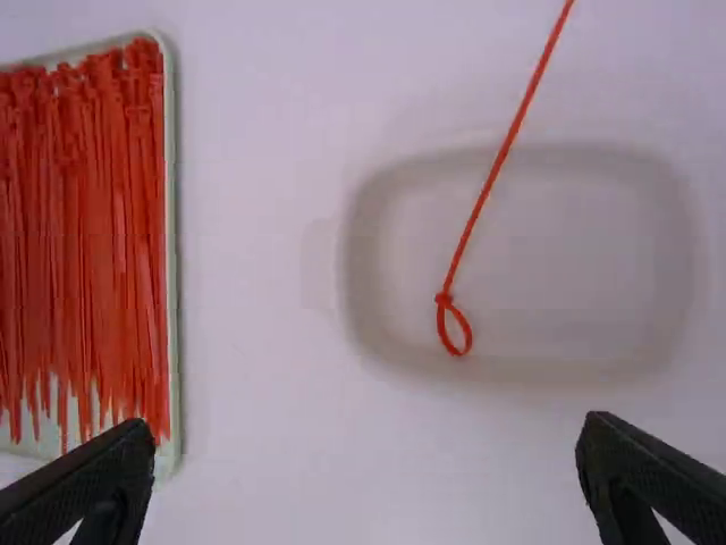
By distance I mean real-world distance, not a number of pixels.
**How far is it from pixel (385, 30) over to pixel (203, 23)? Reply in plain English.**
155mm or so.

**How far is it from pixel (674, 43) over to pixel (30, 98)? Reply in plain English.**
511mm or so.

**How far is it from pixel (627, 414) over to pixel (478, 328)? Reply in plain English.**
96mm or so.

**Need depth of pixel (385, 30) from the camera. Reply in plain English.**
Roughly 300mm.

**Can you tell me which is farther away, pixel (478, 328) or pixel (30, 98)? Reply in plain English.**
Pixel (30, 98) lies farther out.

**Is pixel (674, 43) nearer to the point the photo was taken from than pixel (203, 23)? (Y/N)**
Y.

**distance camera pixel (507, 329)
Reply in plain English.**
It's 274mm away.

